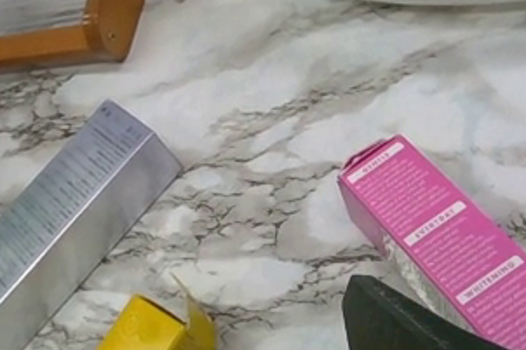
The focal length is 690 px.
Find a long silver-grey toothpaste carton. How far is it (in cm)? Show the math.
Position in the image: (112, 169)
Endpoints: (2, 215), (79, 284)
Span in pixels = sqrt((79 - 2)^2 + (284 - 215)^2) = 103 px
True span: about 5.4 cm
Depth = focal length * true span / span in pixels = 690 * 5.4 / 103 = 36.2 cm
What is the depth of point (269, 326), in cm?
31.4
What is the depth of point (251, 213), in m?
0.35
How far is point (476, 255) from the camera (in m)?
0.25
